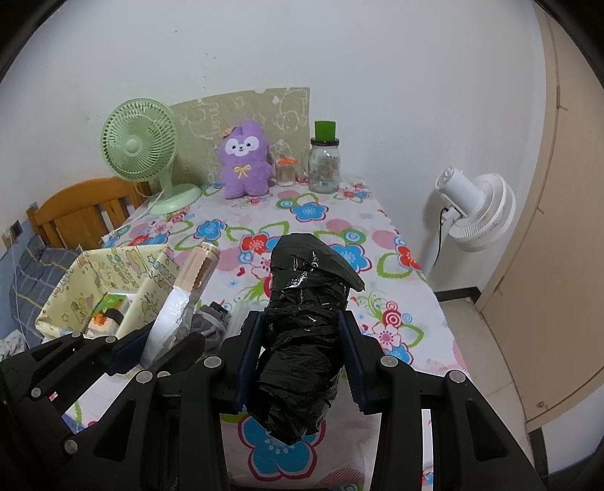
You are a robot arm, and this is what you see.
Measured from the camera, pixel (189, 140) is 23.4 inches away.
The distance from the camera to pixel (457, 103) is 20.3 inches.
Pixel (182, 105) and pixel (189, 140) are 4.8 inches apart.
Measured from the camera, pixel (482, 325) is 39.8 inches away.
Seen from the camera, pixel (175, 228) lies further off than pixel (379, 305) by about 7.0 inches.
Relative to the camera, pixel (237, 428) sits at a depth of 7.2 inches.
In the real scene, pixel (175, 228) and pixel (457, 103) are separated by 36.9 inches, point to point.
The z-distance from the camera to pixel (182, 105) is 20.4 inches.
